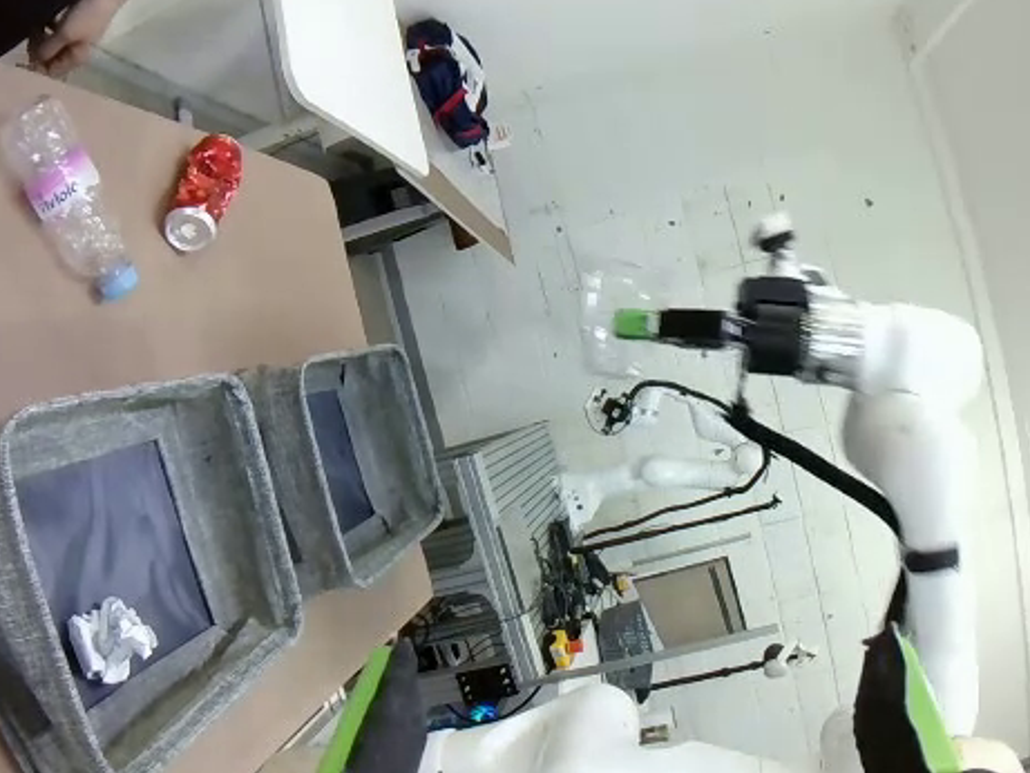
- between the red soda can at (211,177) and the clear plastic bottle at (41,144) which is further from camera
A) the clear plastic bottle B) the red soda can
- B) the red soda can
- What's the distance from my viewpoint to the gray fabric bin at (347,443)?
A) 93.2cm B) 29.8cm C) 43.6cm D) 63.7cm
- A) 93.2cm
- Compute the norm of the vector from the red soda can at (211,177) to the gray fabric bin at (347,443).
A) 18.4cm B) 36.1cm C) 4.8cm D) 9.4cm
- B) 36.1cm
